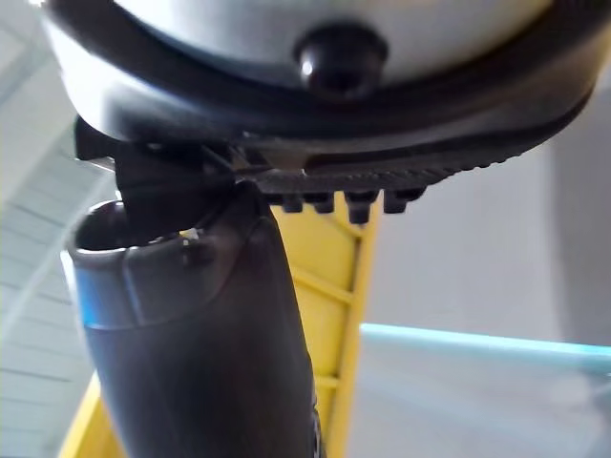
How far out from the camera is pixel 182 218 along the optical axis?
0.073 meters

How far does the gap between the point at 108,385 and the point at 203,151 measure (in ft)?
0.210

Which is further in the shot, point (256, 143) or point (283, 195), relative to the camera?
point (283, 195)

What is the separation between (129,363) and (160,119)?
56 millimetres

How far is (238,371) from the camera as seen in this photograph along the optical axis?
6.7 cm

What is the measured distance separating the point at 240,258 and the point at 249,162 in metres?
0.024

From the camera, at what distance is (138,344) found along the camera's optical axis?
66 millimetres

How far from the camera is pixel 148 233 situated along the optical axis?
0.073 meters

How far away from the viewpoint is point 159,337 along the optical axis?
6.3cm

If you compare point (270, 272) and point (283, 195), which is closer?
point (270, 272)

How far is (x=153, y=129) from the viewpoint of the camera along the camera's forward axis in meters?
0.062

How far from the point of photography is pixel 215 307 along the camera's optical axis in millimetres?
60

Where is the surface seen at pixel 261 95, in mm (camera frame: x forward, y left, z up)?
(59, 10, 28)

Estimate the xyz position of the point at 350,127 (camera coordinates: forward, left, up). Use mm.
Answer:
(61, -8, 22)

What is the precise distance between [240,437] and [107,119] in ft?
0.266

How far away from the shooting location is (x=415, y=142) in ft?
0.215

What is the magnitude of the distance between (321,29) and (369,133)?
21mm

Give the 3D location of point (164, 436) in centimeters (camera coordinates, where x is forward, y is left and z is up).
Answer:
(7.1, 3.6, -5.0)

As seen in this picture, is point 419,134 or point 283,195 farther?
point 283,195

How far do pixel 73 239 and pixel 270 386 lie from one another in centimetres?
6.3

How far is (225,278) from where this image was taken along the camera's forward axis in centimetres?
6.3
